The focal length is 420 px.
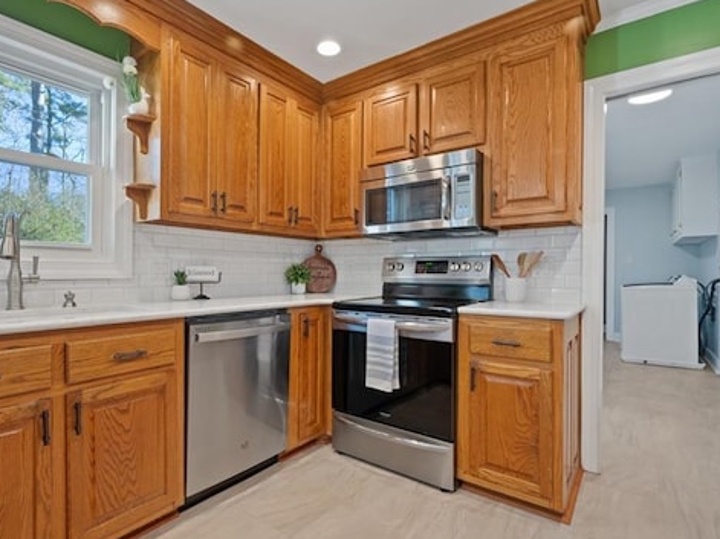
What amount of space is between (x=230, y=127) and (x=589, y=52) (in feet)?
6.76

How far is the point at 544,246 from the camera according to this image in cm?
252

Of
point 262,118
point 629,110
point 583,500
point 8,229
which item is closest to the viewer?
point 8,229

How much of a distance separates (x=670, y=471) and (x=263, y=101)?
10.5 ft

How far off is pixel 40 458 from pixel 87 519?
0.32 m

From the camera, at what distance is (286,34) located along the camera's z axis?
243 cm

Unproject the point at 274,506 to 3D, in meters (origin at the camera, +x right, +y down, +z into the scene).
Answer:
(-0.40, 1.11, 1.93)

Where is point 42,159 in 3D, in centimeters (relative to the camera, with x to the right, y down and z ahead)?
(-154, -53, 196)

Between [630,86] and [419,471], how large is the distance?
2.30 meters

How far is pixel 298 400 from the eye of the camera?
242cm

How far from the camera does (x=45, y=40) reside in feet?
6.27

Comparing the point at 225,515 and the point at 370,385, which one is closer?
the point at 225,515

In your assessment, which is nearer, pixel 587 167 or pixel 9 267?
pixel 9 267

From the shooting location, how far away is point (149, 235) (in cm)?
233

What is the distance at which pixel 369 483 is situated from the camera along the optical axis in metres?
2.18

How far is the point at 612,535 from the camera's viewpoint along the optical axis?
1.78 meters

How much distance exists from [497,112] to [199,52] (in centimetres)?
167

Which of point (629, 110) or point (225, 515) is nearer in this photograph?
point (225, 515)

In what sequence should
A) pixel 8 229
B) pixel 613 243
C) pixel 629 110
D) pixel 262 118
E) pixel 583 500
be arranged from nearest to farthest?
pixel 8 229
pixel 583 500
pixel 262 118
pixel 629 110
pixel 613 243

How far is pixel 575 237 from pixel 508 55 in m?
1.08

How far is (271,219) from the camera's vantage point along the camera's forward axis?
2675 millimetres

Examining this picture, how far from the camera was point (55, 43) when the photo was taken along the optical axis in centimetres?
195

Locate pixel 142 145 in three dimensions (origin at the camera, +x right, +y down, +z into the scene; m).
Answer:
(-1.13, -0.65, 2.13)
